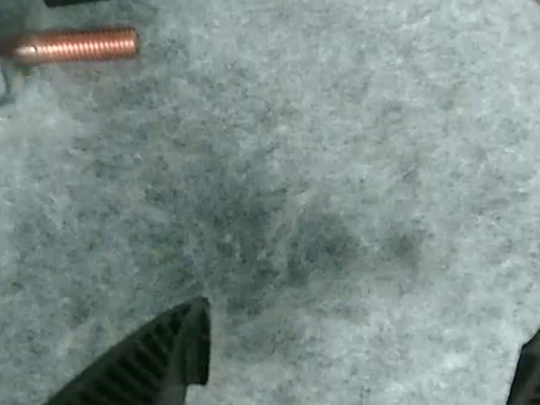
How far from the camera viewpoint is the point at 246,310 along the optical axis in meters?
0.155

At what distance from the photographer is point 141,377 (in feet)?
0.316

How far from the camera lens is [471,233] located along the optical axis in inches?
6.70

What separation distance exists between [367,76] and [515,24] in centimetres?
5.9

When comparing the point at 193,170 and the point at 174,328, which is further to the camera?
the point at 193,170

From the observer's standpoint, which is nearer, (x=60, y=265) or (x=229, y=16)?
(x=60, y=265)

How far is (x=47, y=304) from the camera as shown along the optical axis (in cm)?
14.7

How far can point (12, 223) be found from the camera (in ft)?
0.498

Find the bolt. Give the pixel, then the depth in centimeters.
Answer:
(76,46), 16.2 centimeters

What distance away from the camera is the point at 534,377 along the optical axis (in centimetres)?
10.3

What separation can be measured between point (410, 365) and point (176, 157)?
9.2cm

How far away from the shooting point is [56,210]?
15.4cm

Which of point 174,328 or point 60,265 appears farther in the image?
point 60,265

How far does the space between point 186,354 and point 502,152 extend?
12.4cm

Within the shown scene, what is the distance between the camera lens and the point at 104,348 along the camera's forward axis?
0.147 m

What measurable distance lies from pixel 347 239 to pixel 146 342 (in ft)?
0.253

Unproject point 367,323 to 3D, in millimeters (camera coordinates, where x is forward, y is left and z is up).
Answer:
(158, -28, -35)

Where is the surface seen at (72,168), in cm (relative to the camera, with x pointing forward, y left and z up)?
(15.8, 5.8, 1.0)
